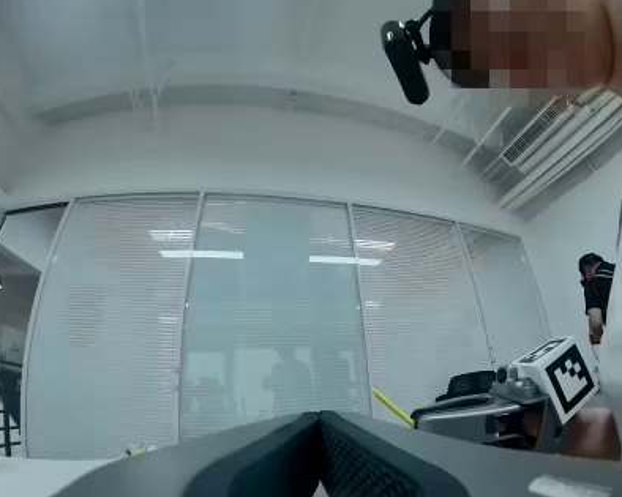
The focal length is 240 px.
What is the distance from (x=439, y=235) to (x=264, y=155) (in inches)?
65.85

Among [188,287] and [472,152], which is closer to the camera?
[188,287]

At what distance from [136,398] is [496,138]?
4.039 meters

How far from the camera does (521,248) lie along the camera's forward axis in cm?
223.9

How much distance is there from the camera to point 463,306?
165.6 cm

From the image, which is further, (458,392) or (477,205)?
(477,205)

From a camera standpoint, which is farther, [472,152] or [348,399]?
[472,152]

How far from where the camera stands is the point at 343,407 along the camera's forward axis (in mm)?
1144

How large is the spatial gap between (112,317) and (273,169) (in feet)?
5.151

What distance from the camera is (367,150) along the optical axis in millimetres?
2336

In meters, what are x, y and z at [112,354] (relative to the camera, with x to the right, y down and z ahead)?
(-1.159, 0.553, 1.064)

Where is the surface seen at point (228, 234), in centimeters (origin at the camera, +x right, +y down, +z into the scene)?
(-55.4, -10.5, 158.0)

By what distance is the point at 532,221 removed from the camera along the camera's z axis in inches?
96.86

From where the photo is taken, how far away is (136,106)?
1.938 m

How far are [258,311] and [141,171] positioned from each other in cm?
152.4

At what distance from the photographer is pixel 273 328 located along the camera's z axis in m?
1.315

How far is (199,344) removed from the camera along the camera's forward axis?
46.90 inches

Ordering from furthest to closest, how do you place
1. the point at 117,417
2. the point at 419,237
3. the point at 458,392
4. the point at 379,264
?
1. the point at 419,237
2. the point at 379,264
3. the point at 458,392
4. the point at 117,417

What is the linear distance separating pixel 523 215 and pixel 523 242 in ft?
1.863

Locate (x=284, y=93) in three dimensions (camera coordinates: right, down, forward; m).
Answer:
(-0.269, -1.571, 2.279)

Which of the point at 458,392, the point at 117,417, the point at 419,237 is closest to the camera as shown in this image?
the point at 117,417

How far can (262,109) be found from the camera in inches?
93.09

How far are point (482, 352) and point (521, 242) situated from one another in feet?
5.506
